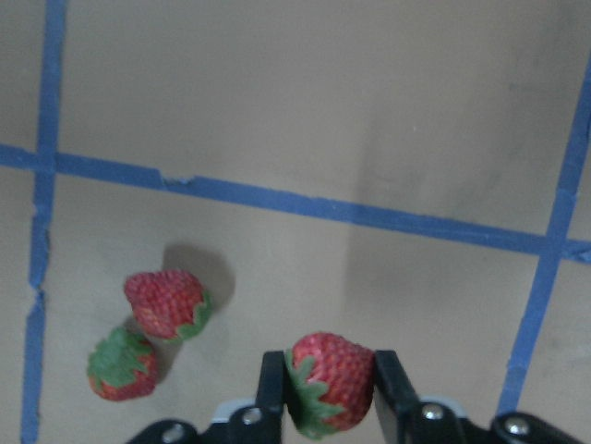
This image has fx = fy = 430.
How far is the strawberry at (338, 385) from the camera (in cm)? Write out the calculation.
Actual span ≈ 2.7 cm
Edge pixels: (293, 385), (372, 385)
Span in pixels = 372 - 293 = 79 px
Depth = focal length * actual span / span in pixels = 430 * 2.7 / 79 = 14.7 cm
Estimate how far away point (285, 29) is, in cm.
18.9
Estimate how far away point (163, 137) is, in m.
0.198
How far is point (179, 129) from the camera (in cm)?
19.7
